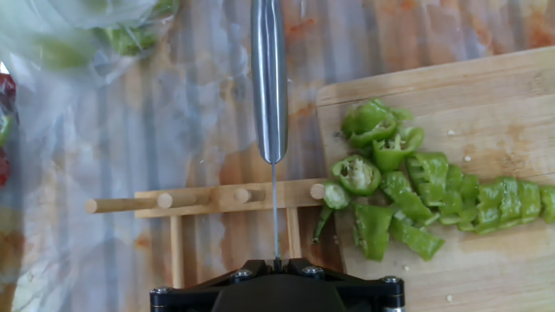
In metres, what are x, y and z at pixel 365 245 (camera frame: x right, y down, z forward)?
(0.063, 0.063, 0.292)

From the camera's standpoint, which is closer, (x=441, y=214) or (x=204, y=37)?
(x=441, y=214)

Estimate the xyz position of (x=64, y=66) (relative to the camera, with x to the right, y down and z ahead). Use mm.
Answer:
(-167, -74, 303)

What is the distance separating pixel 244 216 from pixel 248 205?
1.7 centimetres

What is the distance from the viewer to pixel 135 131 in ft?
1.124

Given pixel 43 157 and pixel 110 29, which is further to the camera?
pixel 43 157

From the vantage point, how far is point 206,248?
1.073 feet

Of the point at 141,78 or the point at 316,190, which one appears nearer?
the point at 316,190

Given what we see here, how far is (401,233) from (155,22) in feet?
0.877

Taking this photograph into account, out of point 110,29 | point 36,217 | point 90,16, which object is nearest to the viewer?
point 90,16

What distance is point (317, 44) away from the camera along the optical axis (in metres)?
0.341

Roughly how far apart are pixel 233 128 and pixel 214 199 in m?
0.064

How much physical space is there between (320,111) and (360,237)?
0.343ft

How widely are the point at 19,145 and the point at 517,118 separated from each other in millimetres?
418

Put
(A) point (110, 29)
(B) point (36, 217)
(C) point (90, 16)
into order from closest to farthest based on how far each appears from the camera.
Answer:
1. (C) point (90, 16)
2. (A) point (110, 29)
3. (B) point (36, 217)

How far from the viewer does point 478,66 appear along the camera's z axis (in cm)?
31.5

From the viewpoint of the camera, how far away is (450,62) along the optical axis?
0.333 metres

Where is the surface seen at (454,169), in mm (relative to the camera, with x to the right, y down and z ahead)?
(128, 6, 289)

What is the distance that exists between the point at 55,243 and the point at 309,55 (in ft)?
0.892

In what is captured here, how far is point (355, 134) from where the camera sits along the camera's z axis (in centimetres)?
29.5

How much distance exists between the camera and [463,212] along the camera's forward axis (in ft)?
0.947

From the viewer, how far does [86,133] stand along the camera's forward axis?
0.345 metres

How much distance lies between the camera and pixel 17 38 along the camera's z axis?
27.1 centimetres
